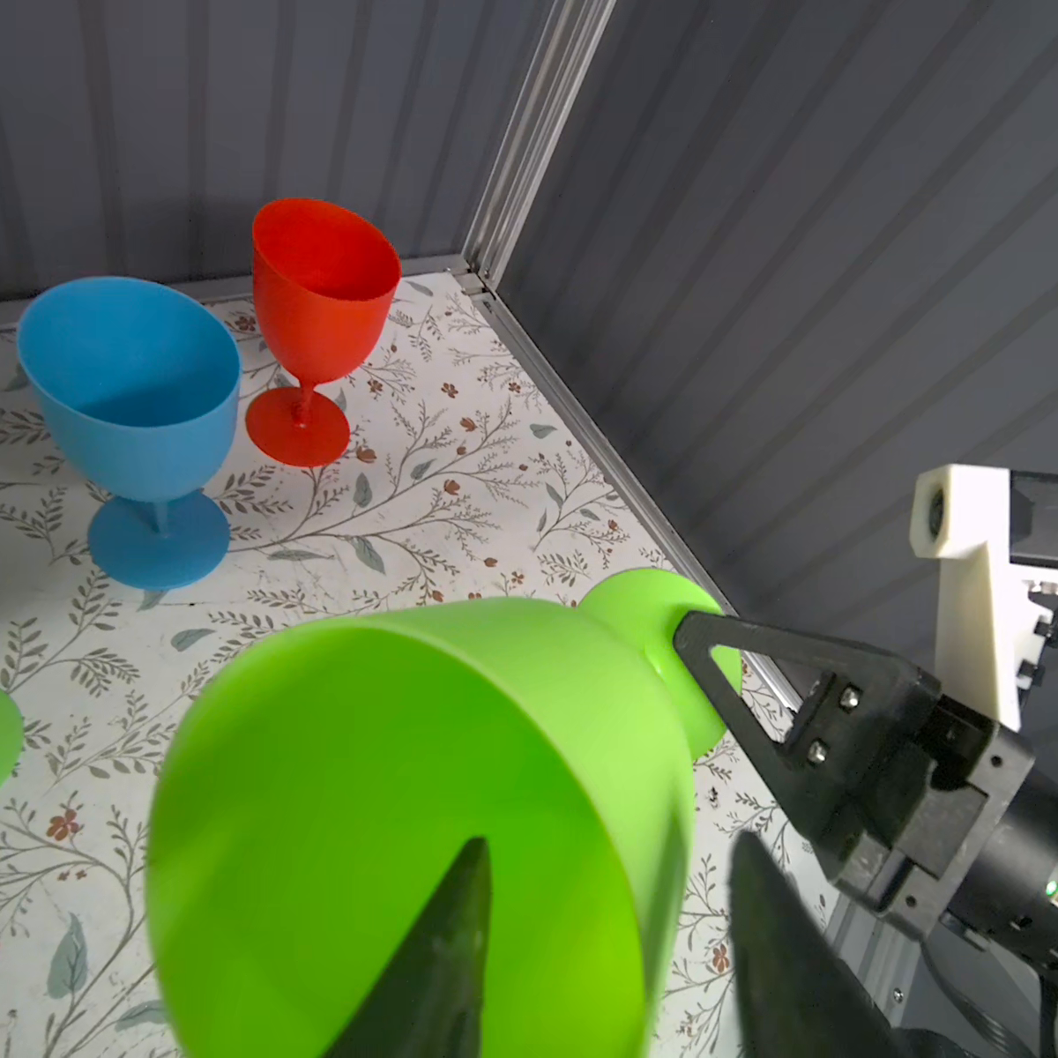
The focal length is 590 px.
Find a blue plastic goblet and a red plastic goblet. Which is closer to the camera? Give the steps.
Blue plastic goblet: at (129, 358), depth ≈ 31.1 cm
Red plastic goblet: at (329, 270), depth ≈ 40.8 cm
Depths: 31.1 < 40.8
Closer: blue plastic goblet
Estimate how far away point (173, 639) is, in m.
0.370
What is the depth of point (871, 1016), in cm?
6.1
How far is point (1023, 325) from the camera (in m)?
0.432
